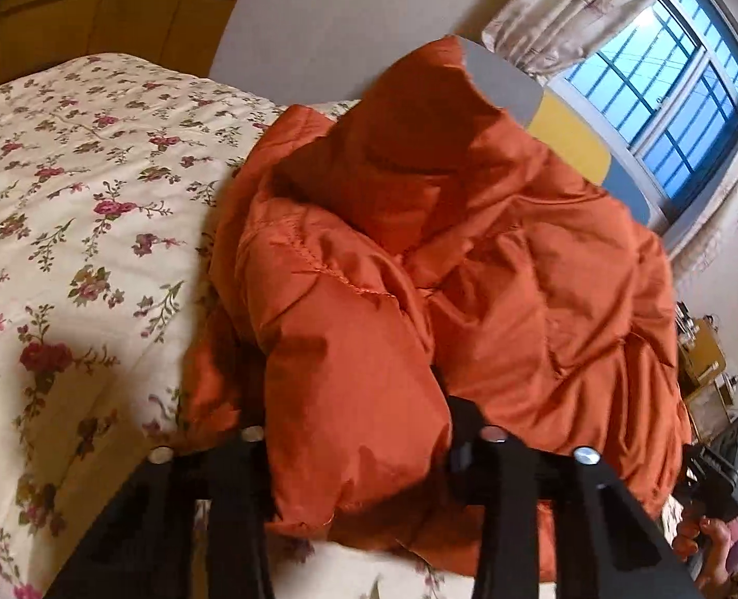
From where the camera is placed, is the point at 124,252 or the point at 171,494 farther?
the point at 124,252

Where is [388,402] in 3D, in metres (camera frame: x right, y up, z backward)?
(0.005, -0.026, -0.079)

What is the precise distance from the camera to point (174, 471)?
6.3 cm

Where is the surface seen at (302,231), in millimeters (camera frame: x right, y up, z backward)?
(-25, 25, -116)

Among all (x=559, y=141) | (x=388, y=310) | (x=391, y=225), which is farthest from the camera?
(x=559, y=141)

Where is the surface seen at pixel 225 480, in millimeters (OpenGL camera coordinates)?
(-34, -42, -60)

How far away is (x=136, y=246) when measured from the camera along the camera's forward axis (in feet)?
0.493

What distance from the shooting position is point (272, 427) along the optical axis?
75 millimetres

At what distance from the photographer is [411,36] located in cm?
95.3

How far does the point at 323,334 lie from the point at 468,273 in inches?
2.95

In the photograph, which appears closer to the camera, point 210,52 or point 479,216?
point 479,216

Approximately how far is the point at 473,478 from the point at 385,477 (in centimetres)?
2.3

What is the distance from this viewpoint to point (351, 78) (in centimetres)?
112.0

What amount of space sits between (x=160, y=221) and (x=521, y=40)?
126.7 cm

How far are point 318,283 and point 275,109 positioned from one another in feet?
1.184

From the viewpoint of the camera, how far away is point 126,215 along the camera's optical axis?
15.9cm

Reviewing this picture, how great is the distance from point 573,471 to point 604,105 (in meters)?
1.848

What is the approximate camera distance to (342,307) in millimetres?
92

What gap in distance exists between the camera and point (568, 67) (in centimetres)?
79.1

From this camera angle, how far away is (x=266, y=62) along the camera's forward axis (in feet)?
3.625

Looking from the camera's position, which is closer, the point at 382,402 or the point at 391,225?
the point at 382,402

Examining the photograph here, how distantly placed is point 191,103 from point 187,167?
0.513ft

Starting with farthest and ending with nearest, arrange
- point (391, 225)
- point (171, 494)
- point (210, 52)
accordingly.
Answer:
point (210, 52), point (391, 225), point (171, 494)
